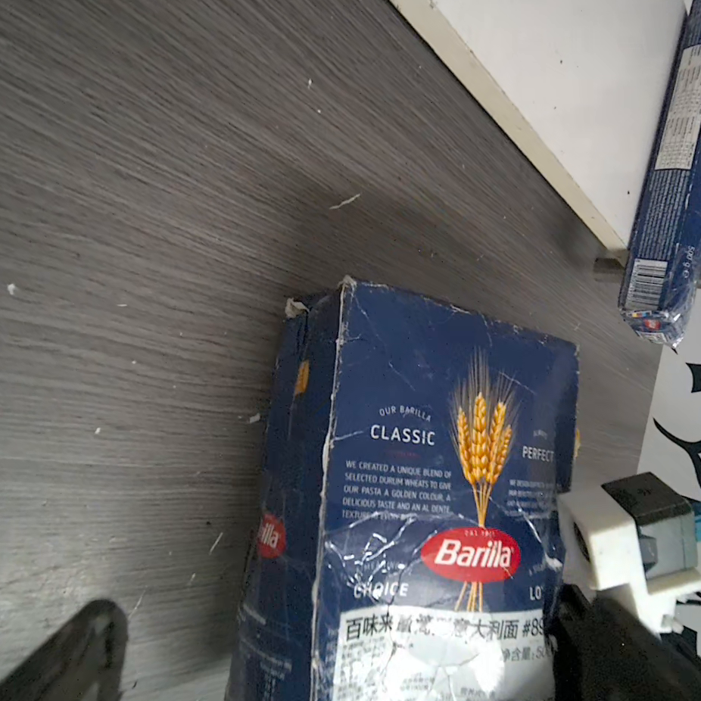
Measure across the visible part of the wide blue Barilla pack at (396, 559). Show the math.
True size ≈ 14.4 cm
Endpoints: (257, 539), (558, 584)
Size in pixels = √((558 - 257)² + (584 - 539)²) = 304 px
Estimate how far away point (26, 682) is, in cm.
7.7
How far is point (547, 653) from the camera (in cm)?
23.2
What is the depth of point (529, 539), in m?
0.23
